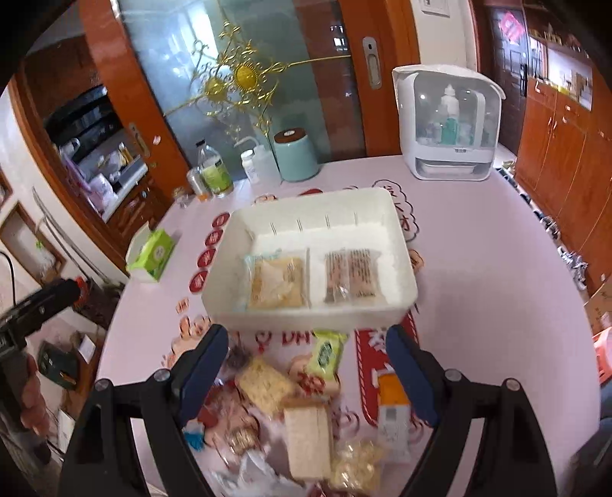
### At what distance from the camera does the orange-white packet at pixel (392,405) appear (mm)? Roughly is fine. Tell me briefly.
246 millimetres or so.

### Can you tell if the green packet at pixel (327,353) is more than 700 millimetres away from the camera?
nope

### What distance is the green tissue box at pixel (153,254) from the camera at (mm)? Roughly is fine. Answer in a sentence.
It's about 508 millimetres away.

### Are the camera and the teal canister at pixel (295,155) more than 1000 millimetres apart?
nope

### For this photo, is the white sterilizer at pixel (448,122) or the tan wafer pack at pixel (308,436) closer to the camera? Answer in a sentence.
The tan wafer pack is the nearer one.

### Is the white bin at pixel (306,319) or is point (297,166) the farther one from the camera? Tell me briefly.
Point (297,166), by depth.

